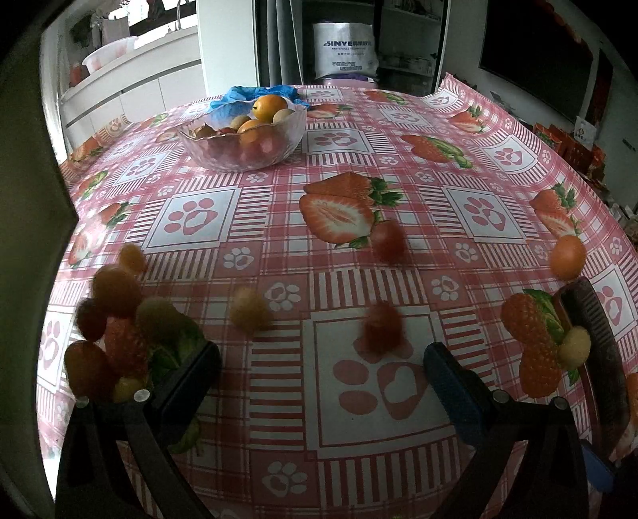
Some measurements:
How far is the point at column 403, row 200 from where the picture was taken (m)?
Approximately 0.183 meters.
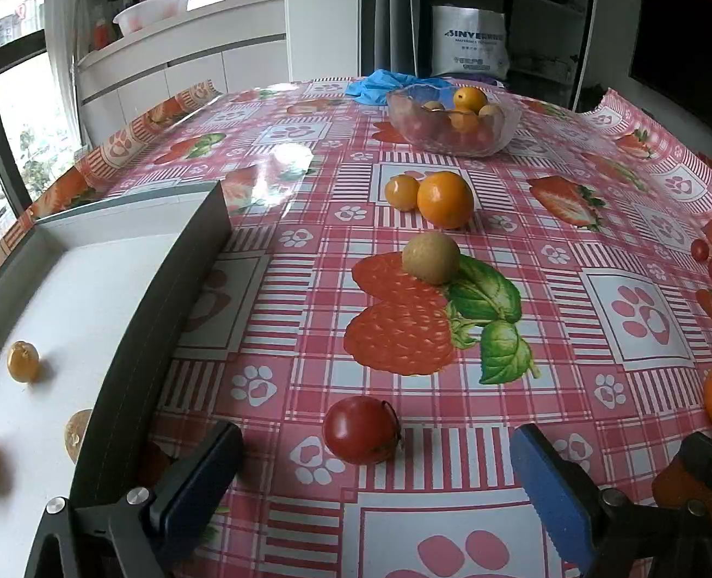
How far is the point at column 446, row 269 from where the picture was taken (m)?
Approximately 0.149 meters.
